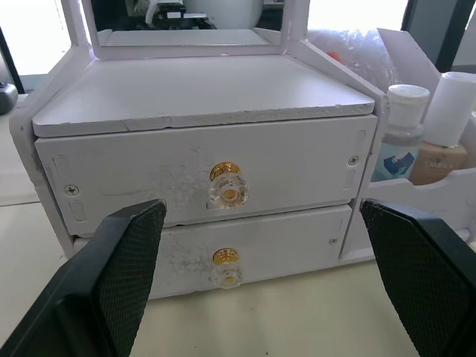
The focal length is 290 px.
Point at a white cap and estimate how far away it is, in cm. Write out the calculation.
Position in the image: (448, 114)
Opposite edges: (437, 144), (464, 73)
Apparent size = √((464 − 437)² + (144 − 73)²) = 76 px
True size ≈ 4.7 cm
Depth = focal length × true size ÷ apparent size = 290 × 4.7 ÷ 76 = 17.9 cm
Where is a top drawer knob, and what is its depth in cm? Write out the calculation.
Position in the image: (228, 193)
Opposite edges: (228, 162), (228, 207)
Apparent size = 207 − 162 = 45 px
True size ≈ 2.1 cm
Depth = focal length × true size ÷ apparent size = 290 × 2.1 ÷ 45 = 13.5 cm
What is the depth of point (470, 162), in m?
0.20
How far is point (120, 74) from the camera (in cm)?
18.3
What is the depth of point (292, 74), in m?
0.18
